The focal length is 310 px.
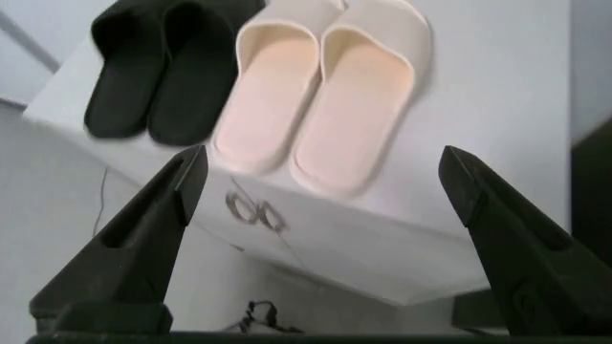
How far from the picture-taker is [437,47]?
1.077 ft

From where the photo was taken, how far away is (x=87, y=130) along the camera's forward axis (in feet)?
1.211
